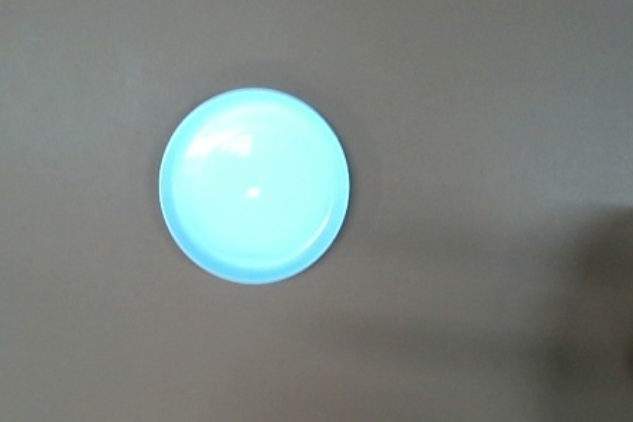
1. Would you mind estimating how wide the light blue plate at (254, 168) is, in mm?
approximately 183 mm
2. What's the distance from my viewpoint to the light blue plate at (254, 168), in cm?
approximately 54.7 cm
